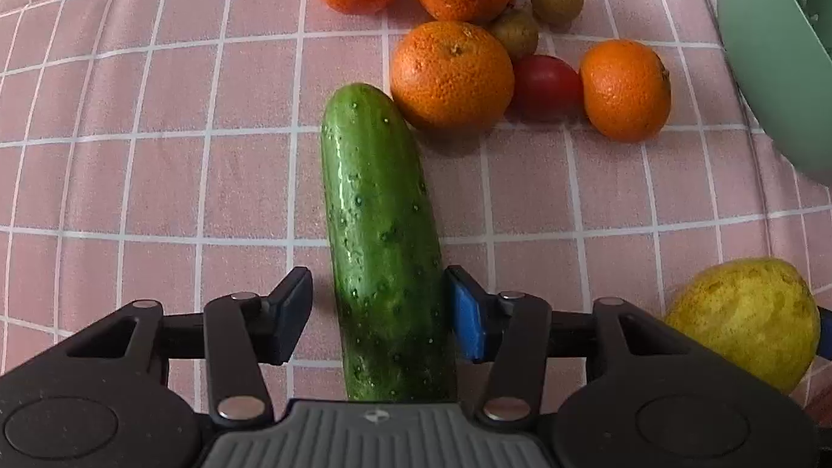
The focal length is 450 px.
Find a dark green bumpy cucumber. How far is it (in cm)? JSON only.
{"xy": [382, 225], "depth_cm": 13.3}
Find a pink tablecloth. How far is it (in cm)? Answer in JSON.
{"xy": [131, 68], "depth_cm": 19.8}
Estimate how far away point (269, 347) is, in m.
0.099
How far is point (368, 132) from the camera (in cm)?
14.5
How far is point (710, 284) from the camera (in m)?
0.122
